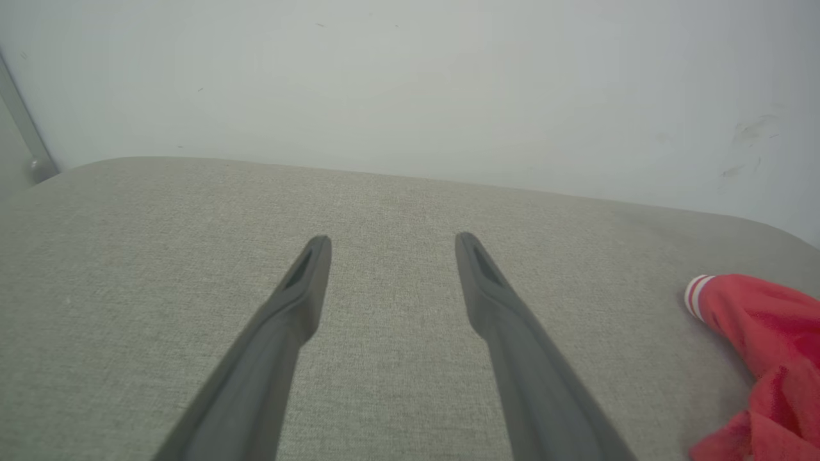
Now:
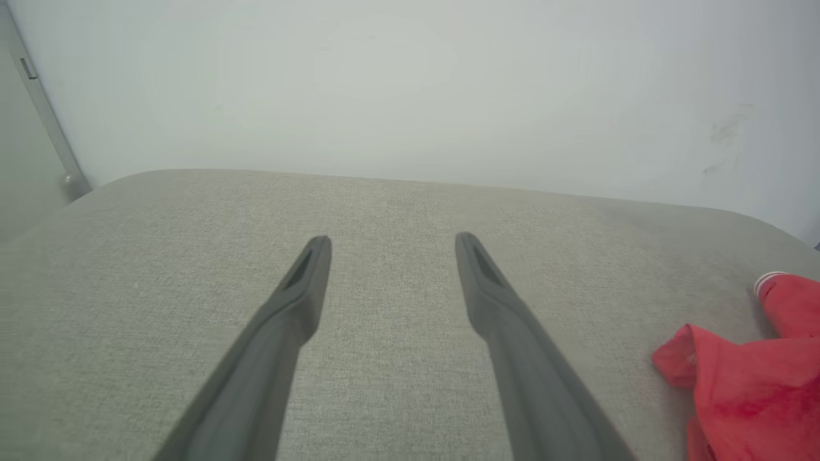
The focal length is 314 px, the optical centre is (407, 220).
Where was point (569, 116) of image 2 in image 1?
[584, 110]
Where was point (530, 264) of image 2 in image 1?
[546, 281]
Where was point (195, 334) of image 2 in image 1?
[128, 370]
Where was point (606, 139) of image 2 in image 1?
[621, 136]
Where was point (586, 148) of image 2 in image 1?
[599, 145]
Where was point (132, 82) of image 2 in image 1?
[103, 59]
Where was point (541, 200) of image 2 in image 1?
[554, 202]
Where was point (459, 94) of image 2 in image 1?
[465, 81]
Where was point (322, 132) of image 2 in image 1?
[312, 119]
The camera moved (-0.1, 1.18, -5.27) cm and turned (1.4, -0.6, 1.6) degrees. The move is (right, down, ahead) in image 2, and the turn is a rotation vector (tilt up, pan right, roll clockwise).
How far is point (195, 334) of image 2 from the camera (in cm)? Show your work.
In image 1: (128, 370)
Lens distortion: too large to triangulate
Estimated depth ~ 22.4 cm
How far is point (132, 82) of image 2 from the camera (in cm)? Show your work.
In image 1: (103, 59)
Lens distortion: too large to triangulate
Estimated depth ~ 56.9 cm
